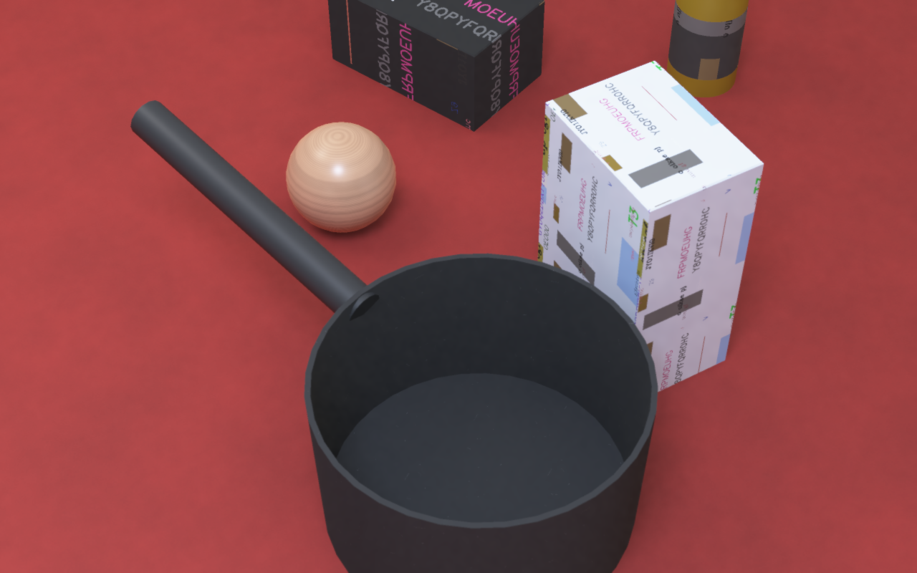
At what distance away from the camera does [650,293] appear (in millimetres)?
762

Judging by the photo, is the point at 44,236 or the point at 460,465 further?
the point at 44,236

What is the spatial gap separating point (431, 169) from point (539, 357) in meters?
0.192

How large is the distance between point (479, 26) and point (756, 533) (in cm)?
37.7

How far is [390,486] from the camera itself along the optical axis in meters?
0.785

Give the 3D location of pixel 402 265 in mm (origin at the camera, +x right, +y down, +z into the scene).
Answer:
(-34, -13, 901)

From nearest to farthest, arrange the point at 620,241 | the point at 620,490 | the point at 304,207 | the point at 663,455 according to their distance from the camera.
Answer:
the point at 620,490
the point at 620,241
the point at 663,455
the point at 304,207

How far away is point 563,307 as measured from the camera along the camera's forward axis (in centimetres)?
78.1

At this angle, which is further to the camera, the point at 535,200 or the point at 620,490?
the point at 535,200

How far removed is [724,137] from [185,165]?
28.4 cm

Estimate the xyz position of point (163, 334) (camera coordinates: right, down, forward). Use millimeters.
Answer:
(-171, 28, 864)

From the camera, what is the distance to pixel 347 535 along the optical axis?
2.365ft

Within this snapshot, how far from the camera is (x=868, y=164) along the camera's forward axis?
0.961 meters

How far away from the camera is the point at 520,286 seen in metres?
0.784

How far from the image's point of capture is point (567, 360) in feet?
2.645

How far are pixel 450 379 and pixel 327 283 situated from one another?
11.1cm

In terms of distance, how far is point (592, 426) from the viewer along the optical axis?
31.96 inches

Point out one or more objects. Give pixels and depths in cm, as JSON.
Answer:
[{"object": "pot", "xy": [455, 397], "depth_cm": 82.6}, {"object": "box", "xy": [443, 50], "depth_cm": 95.2}]
